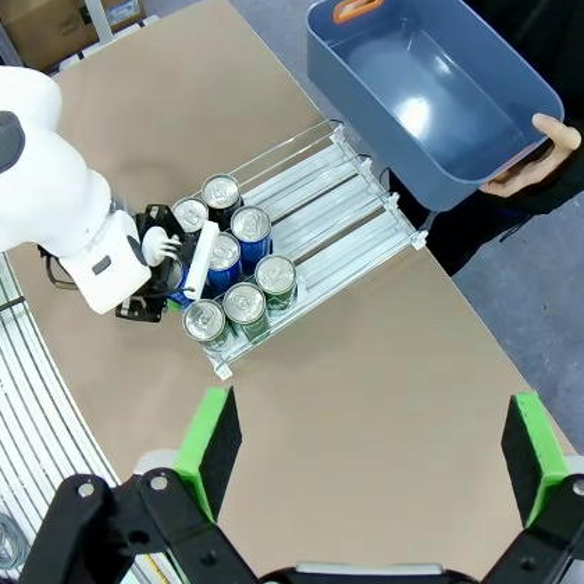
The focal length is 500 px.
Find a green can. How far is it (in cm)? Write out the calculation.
Position in the image: (244, 299)
Edges: (226, 315), (266, 309)
Apparent span = sqrt((266 - 226)**2 + (315 - 309)**2) = 40 px
Real span ~ 4.9 cm
Depth = focal length * real span / apparent span = 500 * 4.9 / 40 = 61.2 cm
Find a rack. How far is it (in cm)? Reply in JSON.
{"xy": [339, 225], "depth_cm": 78.9}
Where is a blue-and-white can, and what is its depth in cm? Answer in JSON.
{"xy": [249, 225], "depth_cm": 62.5}
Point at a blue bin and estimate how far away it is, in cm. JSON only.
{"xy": [428, 84], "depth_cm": 61.5}
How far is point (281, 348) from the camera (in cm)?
72.2
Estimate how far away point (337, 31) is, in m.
0.589
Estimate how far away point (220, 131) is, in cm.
81.9
